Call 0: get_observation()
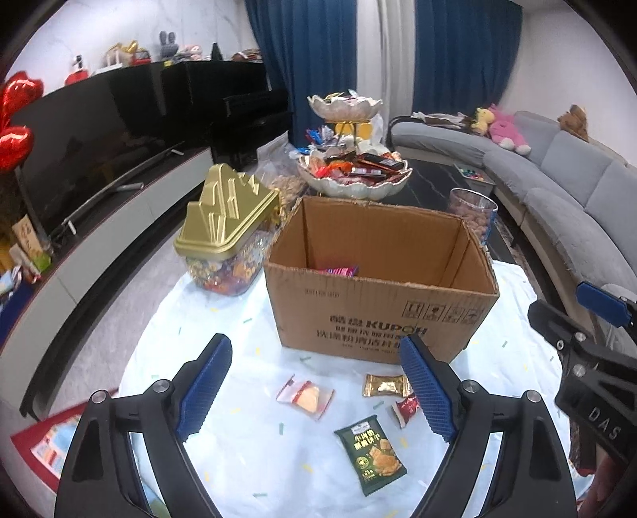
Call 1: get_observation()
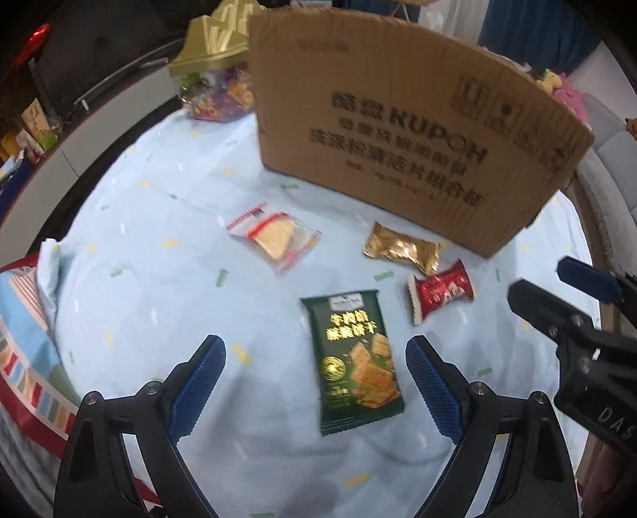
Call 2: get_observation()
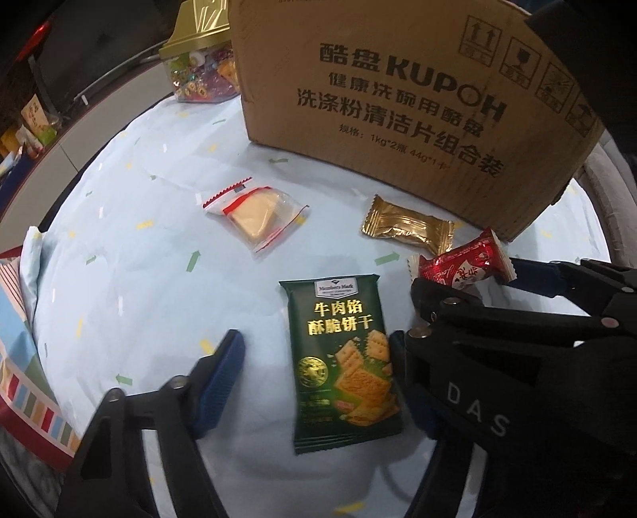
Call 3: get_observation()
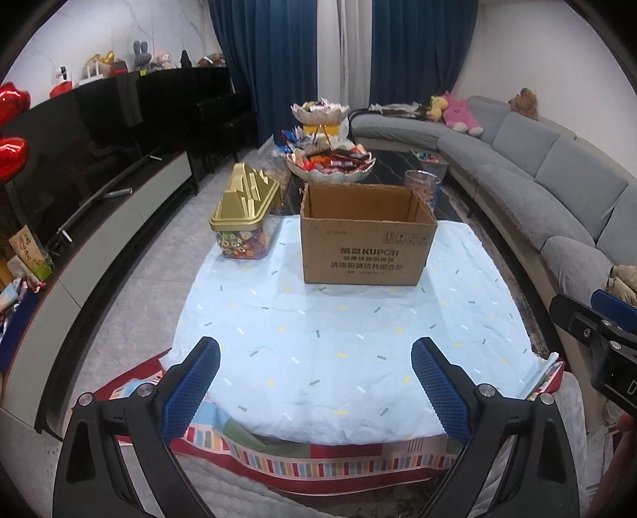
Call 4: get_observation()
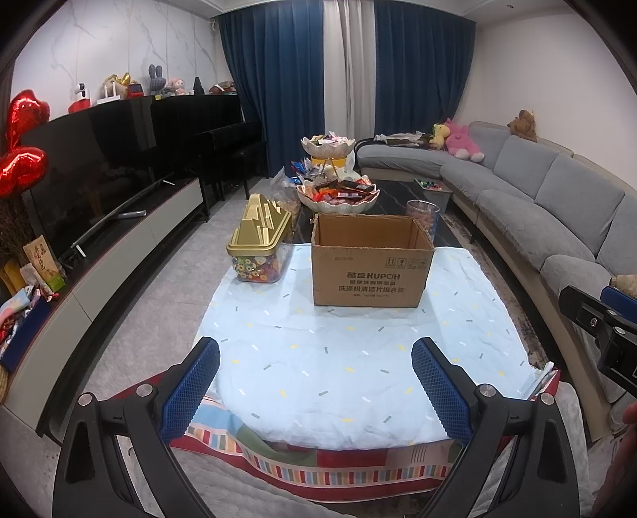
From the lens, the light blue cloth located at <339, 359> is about 42.2 cm away.
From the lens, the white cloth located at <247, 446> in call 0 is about 22.4 cm away.
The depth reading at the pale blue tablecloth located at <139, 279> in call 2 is 13.4 cm.
